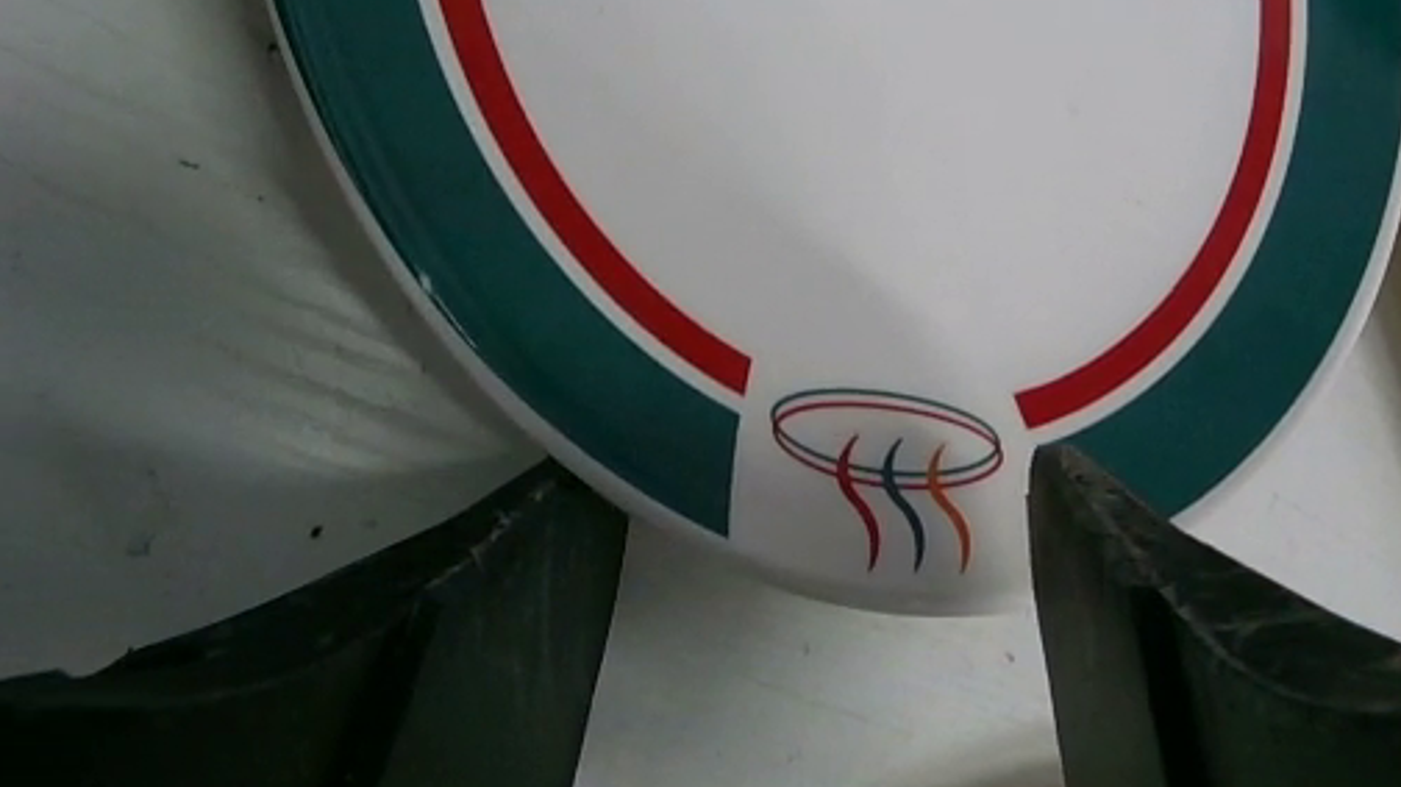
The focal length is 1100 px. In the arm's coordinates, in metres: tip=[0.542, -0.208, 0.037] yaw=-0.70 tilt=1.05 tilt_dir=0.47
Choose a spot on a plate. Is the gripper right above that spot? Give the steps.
Plate: at (860, 82)
Where the gripper would land: (815, 465)
Error right in the picture ~ 0.017 m
Error up in the picture ~ 0.059 m
Picture right, in the arm's axes = (cos(yaw), sin(yaw)) = (cos(-0.70), sin(-0.70)) = (0.765, -0.644)
Picture up, in the arm's axes = (-sin(yaw), cos(yaw)) = (0.644, 0.765)
Move = error right * picture right + error up * picture up = 0.017 * (0.765, -0.644) + 0.059 * (0.644, 0.765) = (0.051, 0.034) m
New position = tip + move = (0.542, -0.208) + (0.051, 0.034) = (0.593, -0.174) m
Distance to move = sqrt(0.051**2 + 0.034**2) = 0.061 m
Lined up (within 0.02 m)? 0.061 >= 0.02, so no
